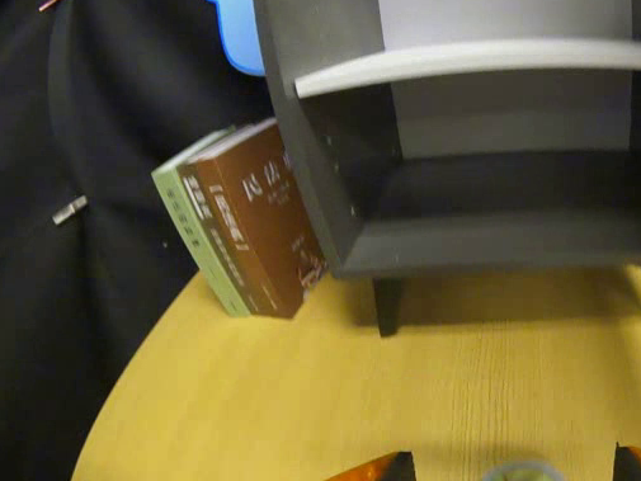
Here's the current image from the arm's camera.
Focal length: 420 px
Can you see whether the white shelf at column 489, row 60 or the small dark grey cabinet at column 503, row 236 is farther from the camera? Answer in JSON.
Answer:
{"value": "small dark grey cabinet"}
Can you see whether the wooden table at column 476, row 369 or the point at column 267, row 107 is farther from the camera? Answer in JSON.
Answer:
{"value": "point at column 267, row 107"}
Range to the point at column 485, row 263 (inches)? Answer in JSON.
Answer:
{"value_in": 14.5}
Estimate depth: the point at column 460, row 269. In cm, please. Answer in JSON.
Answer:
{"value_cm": 38.2}
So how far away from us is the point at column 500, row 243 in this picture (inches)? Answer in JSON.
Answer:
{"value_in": 15.1}
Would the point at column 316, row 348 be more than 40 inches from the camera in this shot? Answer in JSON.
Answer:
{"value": false}
